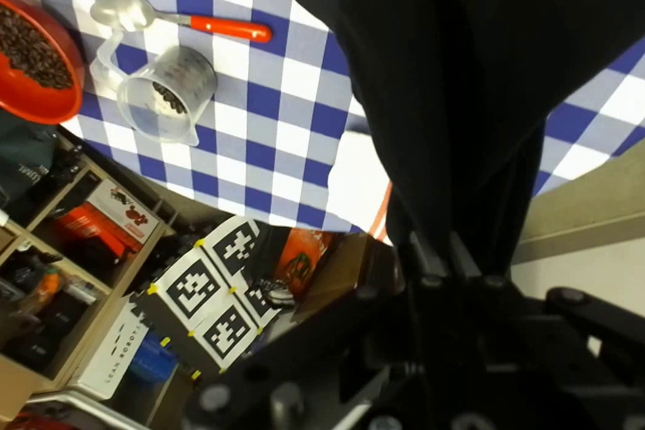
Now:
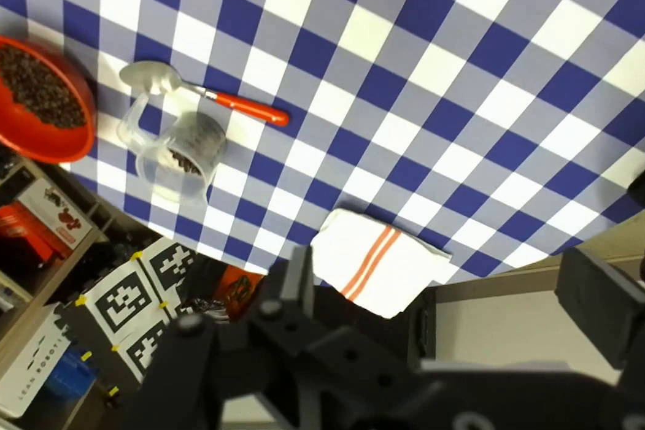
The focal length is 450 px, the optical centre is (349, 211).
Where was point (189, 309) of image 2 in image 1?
[258, 293]
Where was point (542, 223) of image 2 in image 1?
[594, 114]
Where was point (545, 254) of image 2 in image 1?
[605, 155]
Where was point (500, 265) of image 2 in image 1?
[550, 178]
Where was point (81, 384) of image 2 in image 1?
[165, 369]
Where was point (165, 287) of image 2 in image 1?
[231, 273]
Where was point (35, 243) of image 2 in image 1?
[108, 240]
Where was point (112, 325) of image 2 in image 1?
[185, 311]
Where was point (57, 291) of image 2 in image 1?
[132, 283]
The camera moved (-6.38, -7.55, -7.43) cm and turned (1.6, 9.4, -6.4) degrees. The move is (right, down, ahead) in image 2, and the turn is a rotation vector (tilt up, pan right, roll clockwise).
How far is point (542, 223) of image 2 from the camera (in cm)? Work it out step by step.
Same point in image 1: (594, 114)
Lens distortion: small
With the camera's turn undone = (594, 114) rotated by (-1.6, -9.4, 6.4) degrees = (512, 155)
Disparity in y = 155 − 223 = -68 px
Pixels from centre = 155 − 211 = -56 px
Depth = (focal length × move down − pixels from centre × move ahead) / disparity = (450 × (-7.55) − (-56) × (-7.43)) / (-68) = (-3397.5 − 416.08) / (-68) = -3813.58 / (-68) = 56.1 cm
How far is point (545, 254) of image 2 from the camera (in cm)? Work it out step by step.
Same point in image 1: (605, 155)
Lens distortion: small
With the camera's turn undone = (605, 155) rotated by (-1.6, -9.4, 6.4) degrees = (518, 194)
Disparity in y = 194 − 254 = -60 px
Pixels from centre = 194 − 211 = -17 px
Depth = (focal length × move down − pixels from centre × move ahead) / disparity = (450 × (-7.55) − (-17) × (-7.43)) / (-60) = (-3397.5 − 126.31) / (-60) = -3523.81 / (-60) = 58.7 cm
